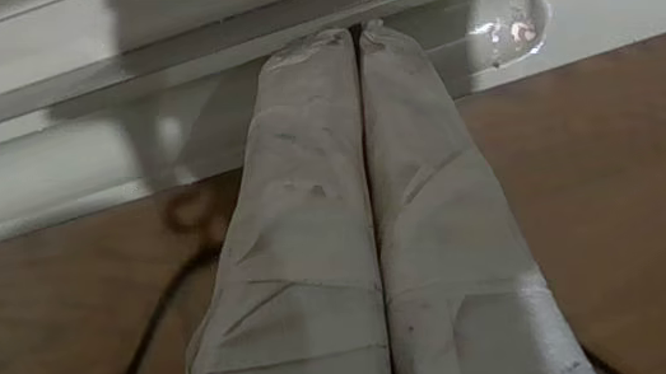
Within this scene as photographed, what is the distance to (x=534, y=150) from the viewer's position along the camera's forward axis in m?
0.736

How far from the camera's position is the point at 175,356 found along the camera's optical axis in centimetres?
78.3

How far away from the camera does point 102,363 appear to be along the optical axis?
0.783 metres

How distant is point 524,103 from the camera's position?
0.719 m

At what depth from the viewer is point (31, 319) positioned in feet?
2.519

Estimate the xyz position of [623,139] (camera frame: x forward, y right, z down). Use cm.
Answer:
(73.6, 25.3, -4.3)

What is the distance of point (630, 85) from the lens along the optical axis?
0.722 m

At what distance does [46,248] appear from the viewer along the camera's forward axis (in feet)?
2.449

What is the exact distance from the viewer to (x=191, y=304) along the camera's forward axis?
76.6cm

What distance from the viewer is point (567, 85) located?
28.05 inches
